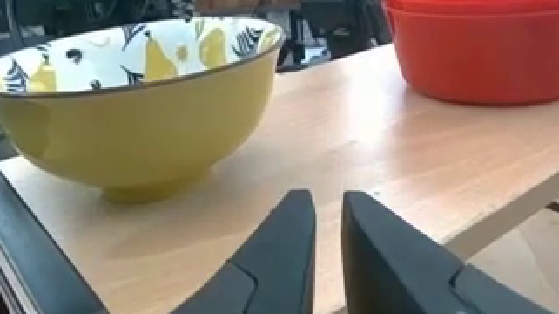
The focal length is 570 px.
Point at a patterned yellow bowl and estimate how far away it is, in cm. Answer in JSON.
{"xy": [124, 103], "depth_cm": 16.8}
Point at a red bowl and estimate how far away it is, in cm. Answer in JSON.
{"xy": [519, 58], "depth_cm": 25.9}
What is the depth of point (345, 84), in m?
0.340
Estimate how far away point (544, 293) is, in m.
0.370
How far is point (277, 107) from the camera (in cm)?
31.5
